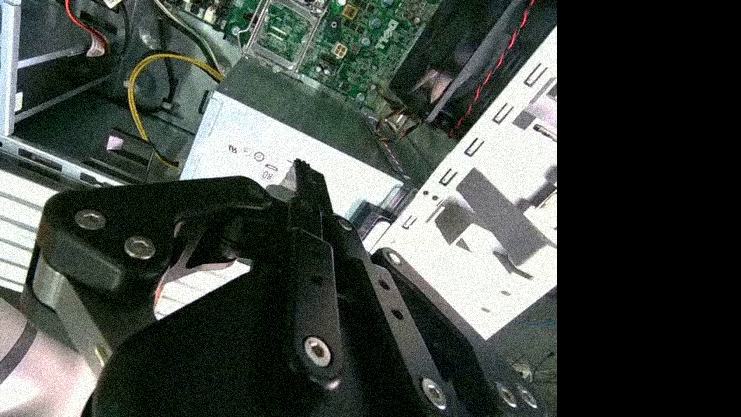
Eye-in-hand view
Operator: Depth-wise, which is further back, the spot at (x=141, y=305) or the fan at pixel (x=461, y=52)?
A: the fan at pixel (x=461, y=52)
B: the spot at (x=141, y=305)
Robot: A
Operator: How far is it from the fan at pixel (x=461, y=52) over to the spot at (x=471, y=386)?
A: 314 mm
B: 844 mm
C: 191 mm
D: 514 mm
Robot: C
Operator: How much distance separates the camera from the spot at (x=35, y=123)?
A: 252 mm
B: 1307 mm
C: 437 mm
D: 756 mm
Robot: A
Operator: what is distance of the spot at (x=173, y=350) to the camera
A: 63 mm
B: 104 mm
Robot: A
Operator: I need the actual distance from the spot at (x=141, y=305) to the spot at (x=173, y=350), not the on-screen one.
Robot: 18 mm
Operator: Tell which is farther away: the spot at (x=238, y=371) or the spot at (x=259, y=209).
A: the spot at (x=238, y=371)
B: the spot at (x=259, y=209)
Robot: B
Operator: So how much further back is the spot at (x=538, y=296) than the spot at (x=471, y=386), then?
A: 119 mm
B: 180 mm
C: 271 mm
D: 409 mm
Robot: D
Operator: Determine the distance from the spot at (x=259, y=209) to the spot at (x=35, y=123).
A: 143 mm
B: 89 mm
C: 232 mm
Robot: C
